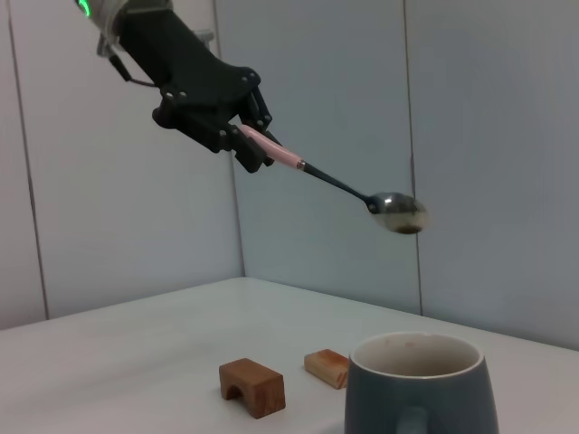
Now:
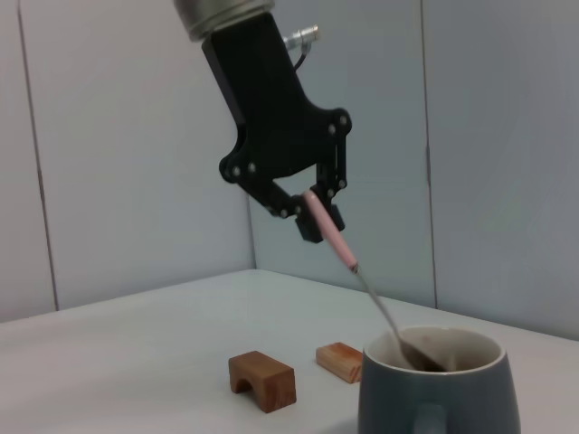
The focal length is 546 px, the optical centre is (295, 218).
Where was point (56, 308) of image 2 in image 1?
[47, 317]
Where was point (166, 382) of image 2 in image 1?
[158, 390]
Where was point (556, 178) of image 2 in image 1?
[535, 189]
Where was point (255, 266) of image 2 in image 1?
[244, 274]
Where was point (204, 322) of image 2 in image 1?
[195, 330]
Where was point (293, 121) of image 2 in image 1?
moved
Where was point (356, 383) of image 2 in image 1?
[343, 389]
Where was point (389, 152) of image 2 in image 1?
[375, 162]
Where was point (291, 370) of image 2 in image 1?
[280, 376]
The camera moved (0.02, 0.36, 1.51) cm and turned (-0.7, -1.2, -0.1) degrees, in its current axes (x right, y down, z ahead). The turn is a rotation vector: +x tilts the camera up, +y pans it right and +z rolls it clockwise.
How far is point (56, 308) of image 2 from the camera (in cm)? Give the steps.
Match in image 1: (47, 317)
Lens distortion: small
With the camera's turn undone = (47, 317) rotated by (0.7, 1.2, 0.1) degrees = (61, 309)
Shift in x = 61 - 56 = 5 px, too small to triangulate
Depth: about 84.4 cm
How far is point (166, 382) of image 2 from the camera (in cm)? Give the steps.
Match in image 1: (158, 390)
Lens distortion: small
With the camera's turn undone = (158, 390) rotated by (0.7, 1.2, 0.1) degrees = (170, 382)
Shift in x = 170 - 166 = 4 px, too small to triangulate
Depth: about 50.8 cm
